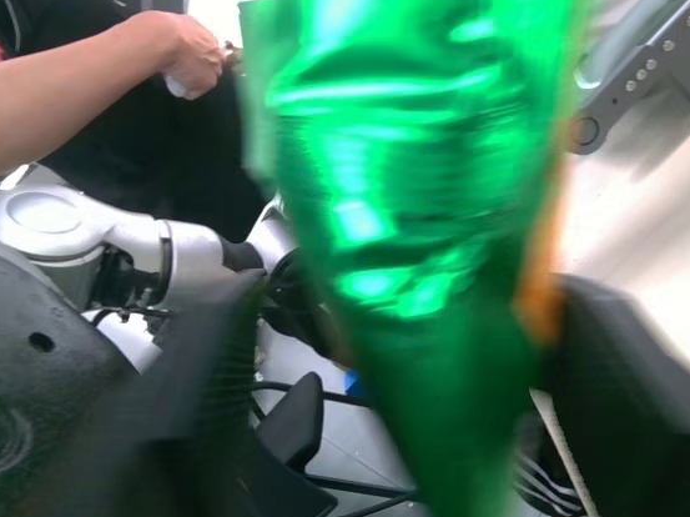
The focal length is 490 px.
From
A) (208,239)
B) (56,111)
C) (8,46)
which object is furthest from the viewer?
(8,46)

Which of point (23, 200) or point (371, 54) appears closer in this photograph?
point (371, 54)

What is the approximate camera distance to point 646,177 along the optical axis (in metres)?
0.39

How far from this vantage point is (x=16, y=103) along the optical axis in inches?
20.77

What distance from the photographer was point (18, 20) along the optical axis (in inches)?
29.91

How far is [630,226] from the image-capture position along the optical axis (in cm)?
37.0

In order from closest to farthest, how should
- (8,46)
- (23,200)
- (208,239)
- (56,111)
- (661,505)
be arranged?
(661,505), (23,200), (208,239), (56,111), (8,46)

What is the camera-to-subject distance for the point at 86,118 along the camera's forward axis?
23.52 inches

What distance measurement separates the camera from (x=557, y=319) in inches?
3.21

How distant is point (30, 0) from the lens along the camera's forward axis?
77.2 cm

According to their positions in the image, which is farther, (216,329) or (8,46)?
(8,46)

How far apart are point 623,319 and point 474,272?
2.4 centimetres

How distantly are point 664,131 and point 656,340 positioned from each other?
42.3 centimetres

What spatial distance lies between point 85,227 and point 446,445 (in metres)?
0.30

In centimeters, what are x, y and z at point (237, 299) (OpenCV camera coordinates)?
(-1.9, 0.7, 8.9)

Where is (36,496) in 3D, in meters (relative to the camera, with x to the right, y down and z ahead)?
(-0.116, 0.089, 0.183)

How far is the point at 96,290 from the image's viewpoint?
1.056ft

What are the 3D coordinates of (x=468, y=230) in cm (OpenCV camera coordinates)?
(1.9, -0.4, 7.7)

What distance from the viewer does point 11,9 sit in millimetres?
754

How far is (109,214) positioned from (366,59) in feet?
0.98

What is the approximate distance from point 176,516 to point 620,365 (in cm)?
6.5

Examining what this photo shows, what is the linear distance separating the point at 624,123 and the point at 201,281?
418 mm
